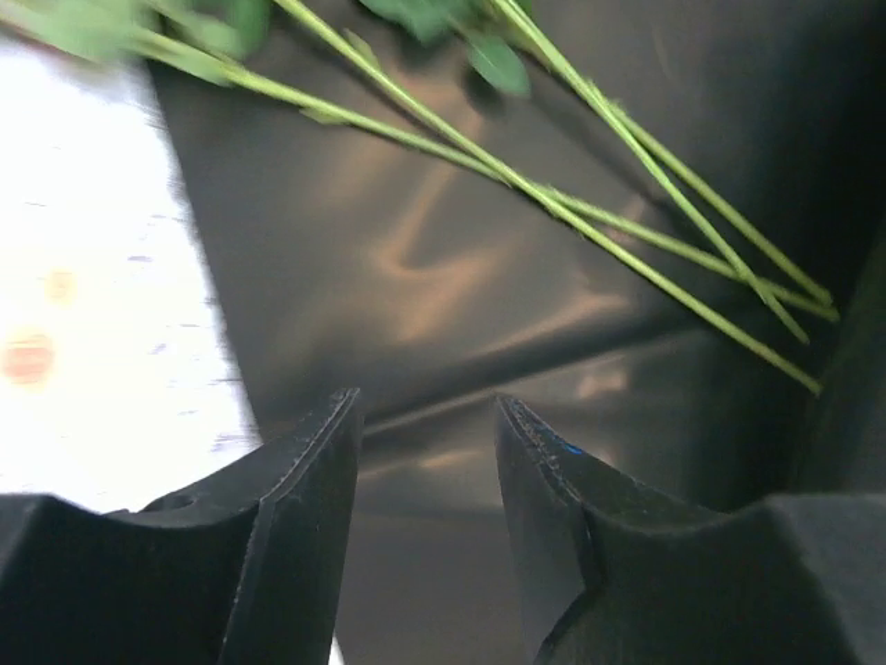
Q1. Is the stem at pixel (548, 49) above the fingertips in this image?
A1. Yes

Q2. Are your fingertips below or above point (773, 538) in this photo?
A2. Above

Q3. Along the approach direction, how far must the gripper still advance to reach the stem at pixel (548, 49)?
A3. 19.8 cm

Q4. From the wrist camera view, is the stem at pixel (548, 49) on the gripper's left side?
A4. No

